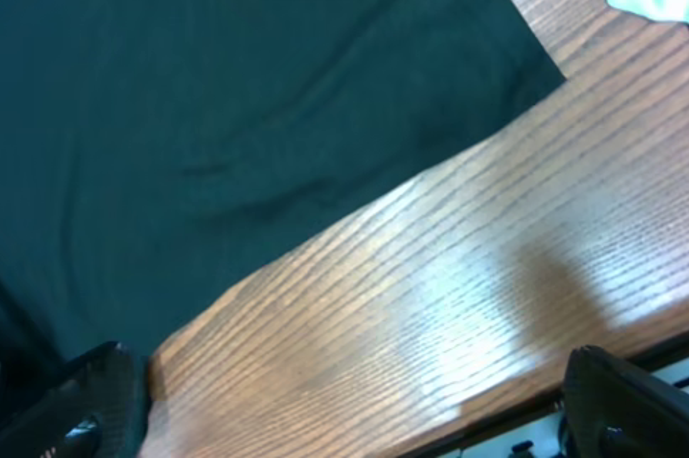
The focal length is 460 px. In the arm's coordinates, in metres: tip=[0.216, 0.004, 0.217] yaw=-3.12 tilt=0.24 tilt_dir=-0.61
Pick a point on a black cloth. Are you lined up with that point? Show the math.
Black cloth: pixel (171, 100)
Spot straight below the gripper: (417, 157)
Gap right in the image ~ -0.180 m
Gap up in the image ~ 0.035 m
Image right, in the arm's axes = (cos(yaw), sin(yaw)) = (cos(-3.12), sin(-3.12)) = (-1.000, -0.022)
Image up, in the arm's axes = (-sin(yaw), cos(yaw)) = (0.022, -1.000)
Move = gap right * image right + gap up * image up = -0.180 * (-1.000, -0.022) + 0.035 * (0.022, -1.000) = (0.181, -0.031) m
Target = tip + move = (0.216, 0.004) + (0.181, -0.031) = (0.397, -0.027) m
Length of the move = sqrt(0.181**2 + (-0.031)**2) = 0.184 m
Lined up (within 0.02 m)? 0.184 >= 0.02, so no
